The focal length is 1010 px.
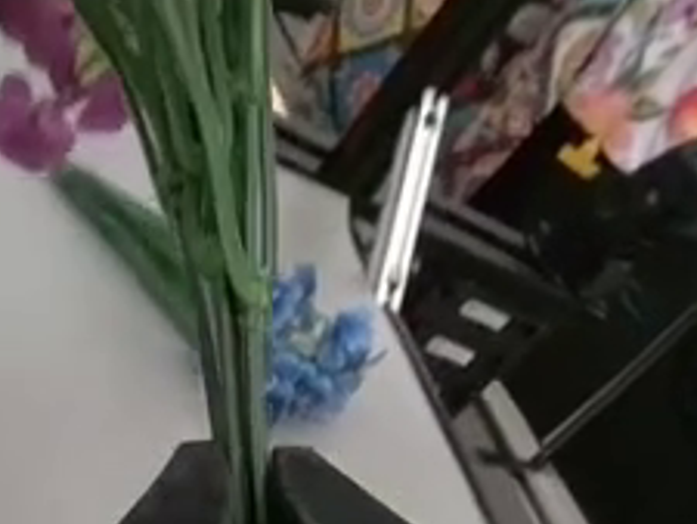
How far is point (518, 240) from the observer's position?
90.9cm

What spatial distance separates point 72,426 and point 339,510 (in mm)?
318

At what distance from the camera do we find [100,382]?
0.416m

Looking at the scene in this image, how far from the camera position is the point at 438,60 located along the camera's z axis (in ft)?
2.352

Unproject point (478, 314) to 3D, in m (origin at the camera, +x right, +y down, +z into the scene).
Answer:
(0.100, 0.044, 0.847)

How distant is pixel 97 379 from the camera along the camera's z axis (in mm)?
416

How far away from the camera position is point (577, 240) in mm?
880

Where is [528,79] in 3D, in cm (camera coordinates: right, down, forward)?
(49.4, -52.0, 306.7)

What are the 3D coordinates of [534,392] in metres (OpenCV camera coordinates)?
(0.493, 0.363, 2.887)

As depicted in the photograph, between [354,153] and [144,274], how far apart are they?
11.25 inches

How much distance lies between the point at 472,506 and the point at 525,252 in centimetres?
37.9

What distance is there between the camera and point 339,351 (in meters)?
0.509

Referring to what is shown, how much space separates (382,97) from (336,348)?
0.275 m

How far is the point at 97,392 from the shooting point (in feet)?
1.342

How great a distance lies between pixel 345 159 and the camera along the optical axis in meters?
0.753

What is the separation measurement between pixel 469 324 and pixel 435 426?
0.874 ft

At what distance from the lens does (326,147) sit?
78.1 cm
